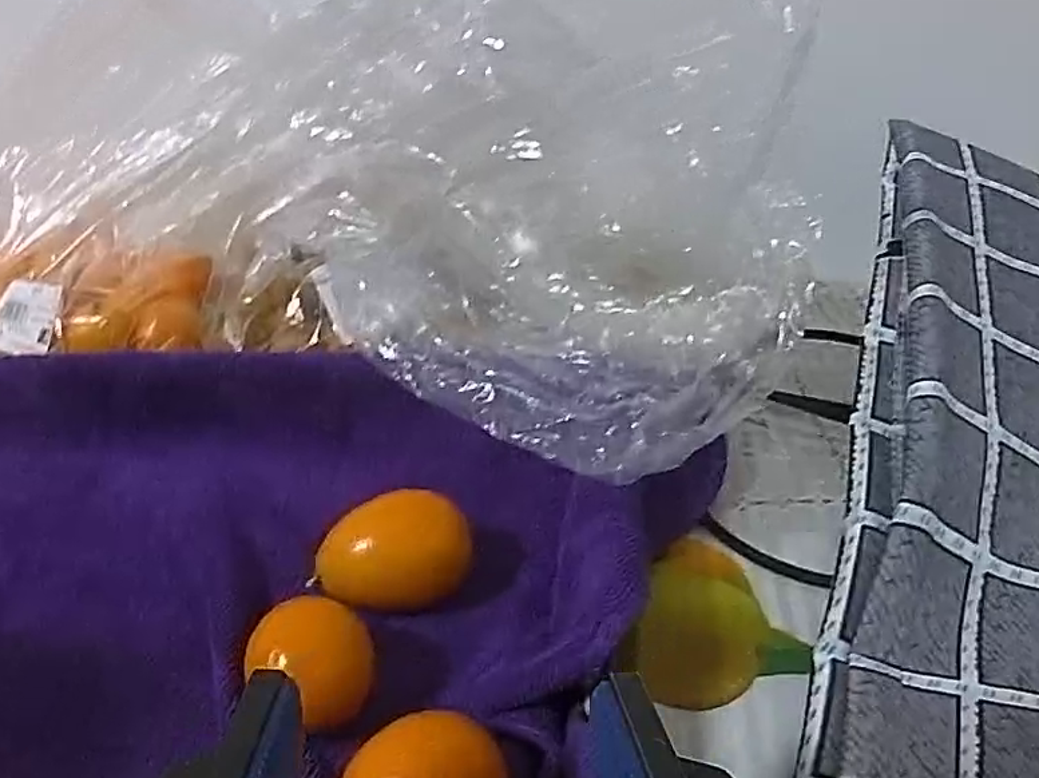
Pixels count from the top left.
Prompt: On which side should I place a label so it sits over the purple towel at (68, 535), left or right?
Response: left

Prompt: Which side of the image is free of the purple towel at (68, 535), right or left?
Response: right

